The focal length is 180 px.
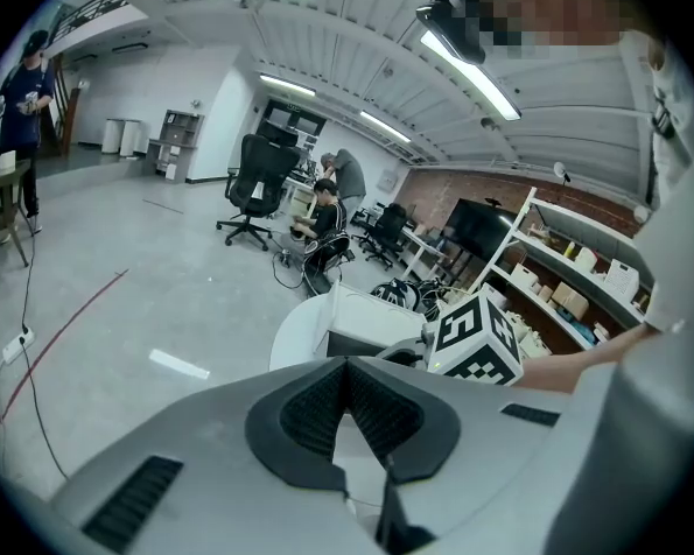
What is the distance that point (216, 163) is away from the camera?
8.972ft

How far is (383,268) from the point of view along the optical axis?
2.941 m

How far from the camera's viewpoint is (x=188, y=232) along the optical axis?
1.332m

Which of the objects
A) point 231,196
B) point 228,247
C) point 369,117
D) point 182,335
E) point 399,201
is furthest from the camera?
point 399,201

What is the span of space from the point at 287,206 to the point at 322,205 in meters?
2.256

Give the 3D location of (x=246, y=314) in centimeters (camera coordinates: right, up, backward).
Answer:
(-65.2, -24.4, -104.6)

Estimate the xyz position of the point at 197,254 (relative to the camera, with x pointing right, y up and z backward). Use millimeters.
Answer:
(-1241, 183, -1194)

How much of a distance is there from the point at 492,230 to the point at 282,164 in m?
2.469

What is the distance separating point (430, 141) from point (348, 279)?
12.165 ft

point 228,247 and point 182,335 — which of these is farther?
point 228,247

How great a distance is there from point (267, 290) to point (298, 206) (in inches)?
119.78

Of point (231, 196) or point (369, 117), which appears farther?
point (369, 117)

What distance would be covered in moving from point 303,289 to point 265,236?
0.995 m

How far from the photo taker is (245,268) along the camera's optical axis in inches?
53.94

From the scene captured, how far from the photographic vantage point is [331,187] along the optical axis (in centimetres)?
144.4

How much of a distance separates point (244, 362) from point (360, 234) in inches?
145.53

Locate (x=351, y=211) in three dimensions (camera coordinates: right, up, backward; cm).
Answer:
(6.2, 84.4, -216.8)

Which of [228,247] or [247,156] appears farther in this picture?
[228,247]

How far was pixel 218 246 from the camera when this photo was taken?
1415mm

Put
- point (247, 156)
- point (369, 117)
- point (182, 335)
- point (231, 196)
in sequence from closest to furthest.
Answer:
point (182, 335) < point (247, 156) < point (231, 196) < point (369, 117)

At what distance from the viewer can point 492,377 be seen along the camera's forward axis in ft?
0.365

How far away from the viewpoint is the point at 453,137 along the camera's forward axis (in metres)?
2.463

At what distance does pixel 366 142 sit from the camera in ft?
13.017
